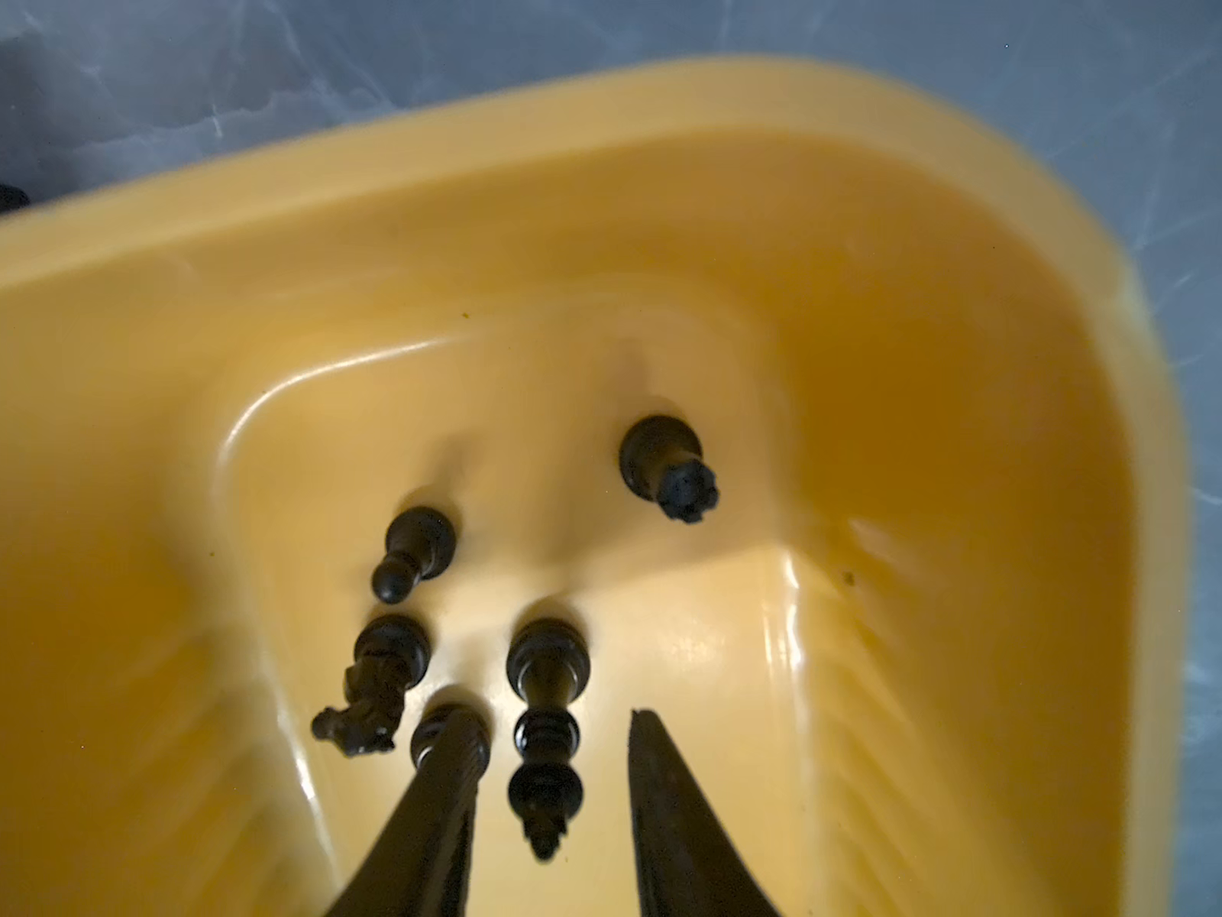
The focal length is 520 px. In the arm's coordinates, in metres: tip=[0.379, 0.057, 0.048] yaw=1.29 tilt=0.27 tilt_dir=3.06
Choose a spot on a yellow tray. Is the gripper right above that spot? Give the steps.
Yellow tray: pixel (913, 740)
Going straight down, the gripper lands at: (546, 738)
Offset right in the image ≈ 0.068 m
Offset up in the image ≈ -0.002 m
Image right, in the arm's axes = (cos(yaw), sin(yaw)) = (cos(1.29), sin(1.29)) = (0.277, 0.961)
Image up, in the arm's axes = (-sin(yaw), cos(yaw)) = (-0.961, 0.277)
Move = offset right · image right + offset up · image up = 0.068 · (0.277, 0.961) + (-0.002) · (-0.961, 0.277) = (0.021, 0.065) m
Target = tip + move = (0.379, 0.057) + (0.021, 0.065) = (0.400, 0.122) m
Distance to move = √(0.021² + 0.065²) = 0.068 m
Lined up (within 0.02 m)? 0.068 ≥ 0.02, so no
